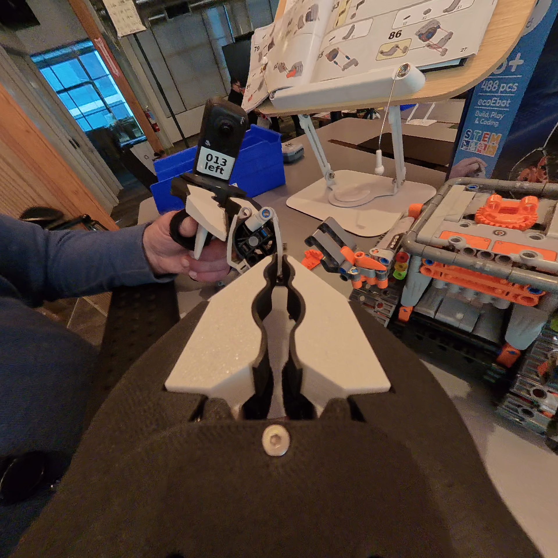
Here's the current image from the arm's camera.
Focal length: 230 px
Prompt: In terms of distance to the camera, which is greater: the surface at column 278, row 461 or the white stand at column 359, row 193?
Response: The white stand at column 359, row 193 is farther.

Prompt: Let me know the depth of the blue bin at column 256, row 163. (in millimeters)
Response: 490 mm, roughly.

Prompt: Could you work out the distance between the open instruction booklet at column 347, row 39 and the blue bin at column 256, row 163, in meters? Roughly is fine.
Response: I get 0.25 m.

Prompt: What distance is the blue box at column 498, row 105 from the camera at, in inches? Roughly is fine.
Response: 10 in.

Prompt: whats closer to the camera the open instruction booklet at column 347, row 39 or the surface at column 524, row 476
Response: The surface at column 524, row 476 sits closer.

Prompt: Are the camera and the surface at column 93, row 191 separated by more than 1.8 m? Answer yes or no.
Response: yes

